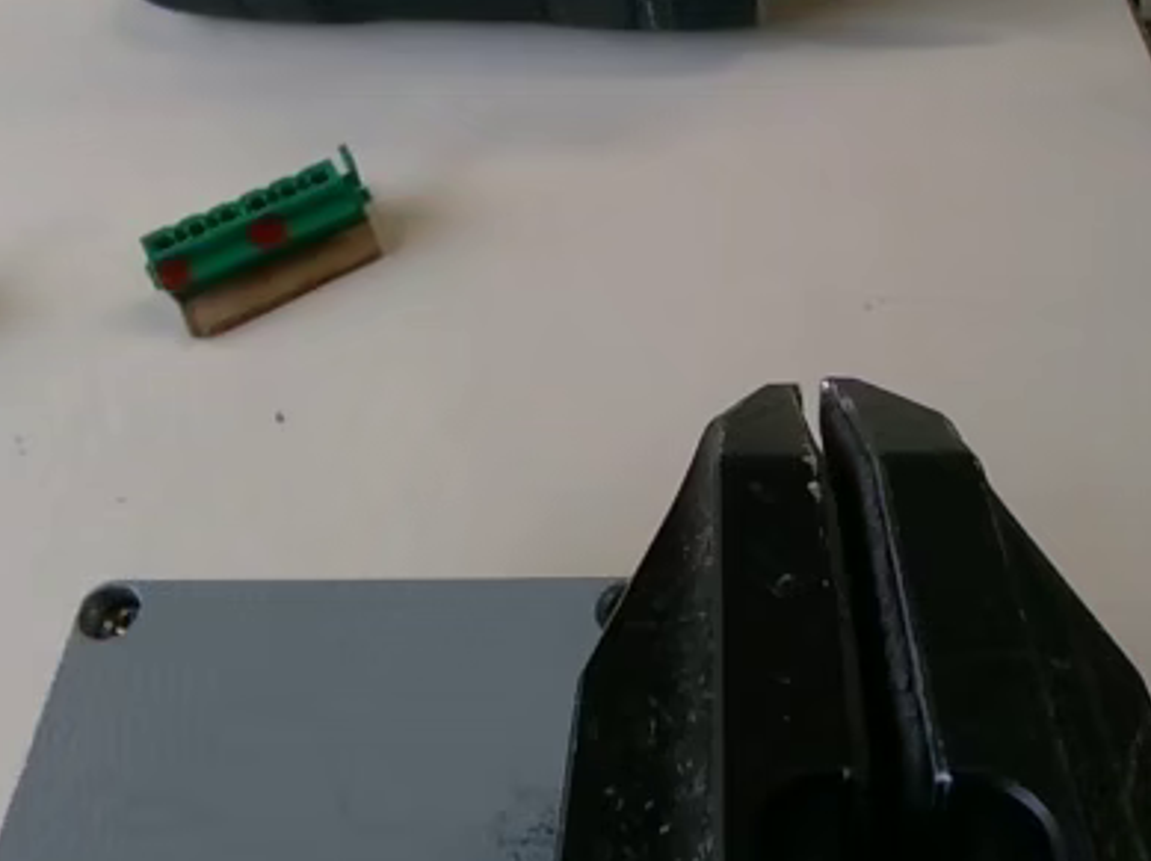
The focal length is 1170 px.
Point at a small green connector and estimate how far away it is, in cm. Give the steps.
Location: (199, 250)
Endpoints: (152, 274), (360, 180)
Size in pixels = sqrt((360 - 152)^2 + (274 - 180)^2) = 228 px
Actual size: about 4.6 cm
Distance from the camera = focal length * actual size / size in pixels = 1170 * 4.6 / 228 = 23.6 cm
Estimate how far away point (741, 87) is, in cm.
28.7
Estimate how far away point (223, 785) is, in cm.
13.6
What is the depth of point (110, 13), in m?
0.311
